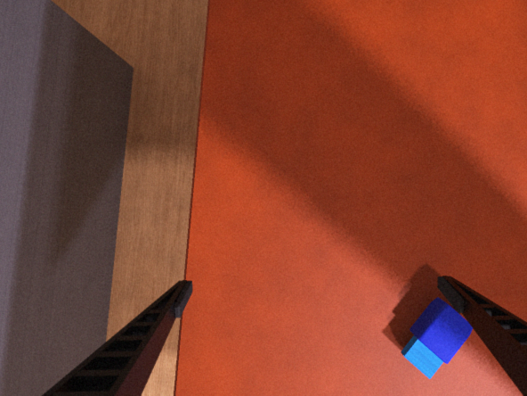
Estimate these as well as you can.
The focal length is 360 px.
In the image from the wrist camera, what shift lines the gripper up on the plug? Right by 3.6 inches; down by 3.7 inches.
Q: Based on the wrist camera image, which vertical direction must the end effector shift to point directly at pixel 339,350? Down.
What's the lateral misalignment of pixel 339,350 relative to the jaws? Right by 1.1 inches.
